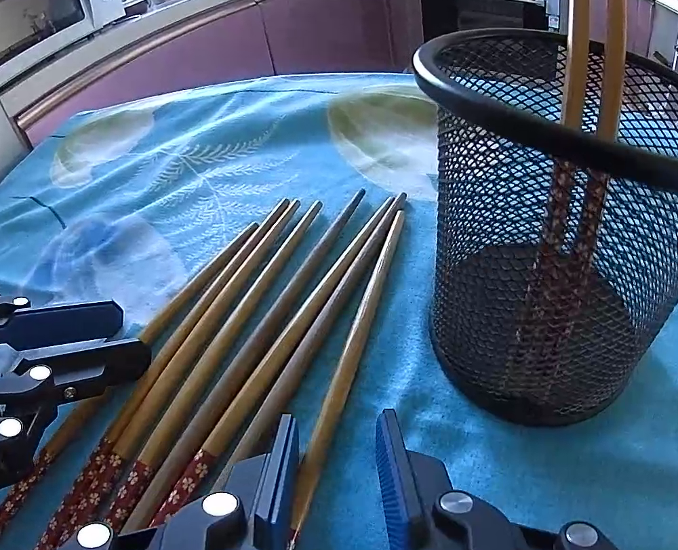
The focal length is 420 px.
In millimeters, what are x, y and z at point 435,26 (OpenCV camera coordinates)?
(530, -1401, 1986)

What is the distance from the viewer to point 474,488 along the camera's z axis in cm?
10.7

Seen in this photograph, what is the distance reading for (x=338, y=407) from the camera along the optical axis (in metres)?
0.130

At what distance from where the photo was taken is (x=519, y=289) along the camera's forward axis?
0.090 metres

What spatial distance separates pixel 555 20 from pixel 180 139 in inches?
87.07

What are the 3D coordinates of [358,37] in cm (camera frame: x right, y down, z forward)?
(8.3, -102.6, 158.2)

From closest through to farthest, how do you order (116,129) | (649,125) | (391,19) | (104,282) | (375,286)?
1. (649,125)
2. (375,286)
3. (104,282)
4. (116,129)
5. (391,19)

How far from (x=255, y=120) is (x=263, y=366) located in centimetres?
20.2

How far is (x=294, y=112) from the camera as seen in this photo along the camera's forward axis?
0.279 m

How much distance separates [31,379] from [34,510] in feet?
0.202

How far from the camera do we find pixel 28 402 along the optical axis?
0.097 metres

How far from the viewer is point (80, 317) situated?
15.7cm

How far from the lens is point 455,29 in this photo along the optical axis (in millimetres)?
1955

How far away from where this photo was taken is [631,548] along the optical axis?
0.081 meters

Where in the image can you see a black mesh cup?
[584,263]

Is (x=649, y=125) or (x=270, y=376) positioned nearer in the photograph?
(x=649, y=125)

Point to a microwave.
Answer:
(41, 12)

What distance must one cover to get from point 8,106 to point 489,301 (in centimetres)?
70.6

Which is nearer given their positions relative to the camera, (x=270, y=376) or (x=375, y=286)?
(x=270, y=376)
